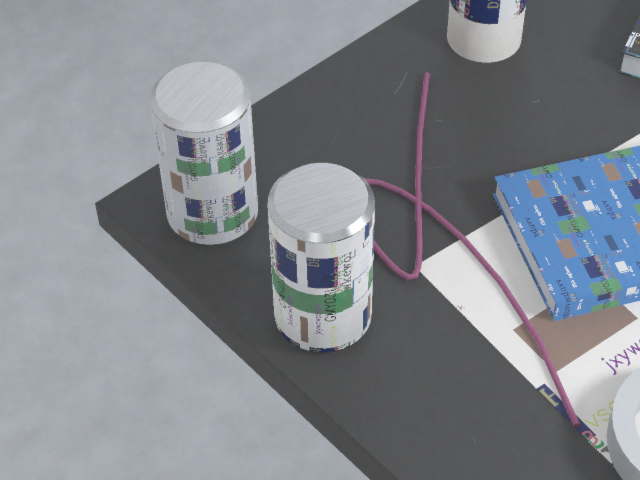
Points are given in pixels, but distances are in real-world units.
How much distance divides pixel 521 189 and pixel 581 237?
0.059m

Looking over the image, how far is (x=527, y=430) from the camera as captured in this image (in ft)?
2.910

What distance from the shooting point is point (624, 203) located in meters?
0.984

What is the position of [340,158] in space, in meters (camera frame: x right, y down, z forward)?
(0.015, -0.061, 1.042)

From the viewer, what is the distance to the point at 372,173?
1.032m

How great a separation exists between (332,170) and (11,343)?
1242mm

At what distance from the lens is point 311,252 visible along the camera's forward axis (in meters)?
0.844

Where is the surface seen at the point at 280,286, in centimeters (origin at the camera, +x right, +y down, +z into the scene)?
(-2.5, 3.0, 89.0)

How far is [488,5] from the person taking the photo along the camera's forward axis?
1063 mm

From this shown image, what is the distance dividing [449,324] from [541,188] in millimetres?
129

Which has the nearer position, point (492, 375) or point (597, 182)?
point (492, 375)

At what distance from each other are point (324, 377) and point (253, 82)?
4.876 feet

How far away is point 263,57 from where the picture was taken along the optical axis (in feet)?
7.851

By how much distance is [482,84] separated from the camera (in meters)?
1.092

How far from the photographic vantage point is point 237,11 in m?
2.471

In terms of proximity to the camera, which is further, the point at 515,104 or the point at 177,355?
the point at 177,355

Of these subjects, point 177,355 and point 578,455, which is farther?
point 177,355

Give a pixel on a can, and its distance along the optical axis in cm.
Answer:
[322, 256], 84.6 cm
